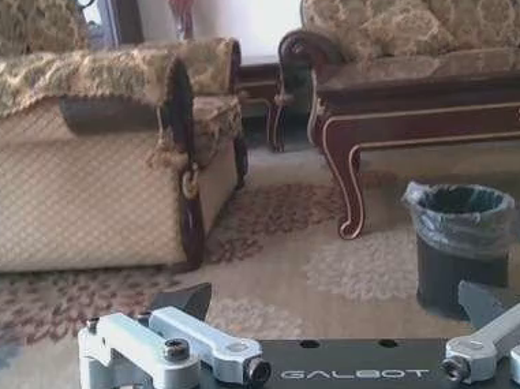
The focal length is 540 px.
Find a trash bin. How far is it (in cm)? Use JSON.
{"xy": [463, 223], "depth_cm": 117.8}
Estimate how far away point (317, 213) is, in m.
2.04
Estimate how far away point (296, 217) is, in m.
2.02
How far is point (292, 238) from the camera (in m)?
1.83
